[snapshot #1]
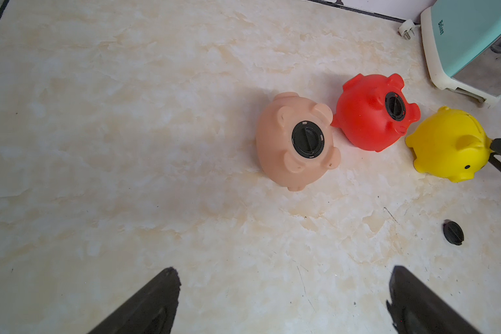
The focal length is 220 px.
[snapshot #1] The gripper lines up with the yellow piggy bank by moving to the right.
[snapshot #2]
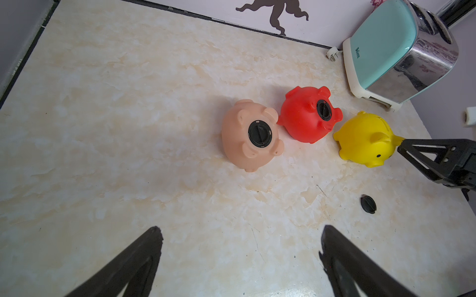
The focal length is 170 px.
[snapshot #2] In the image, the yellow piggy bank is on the right.
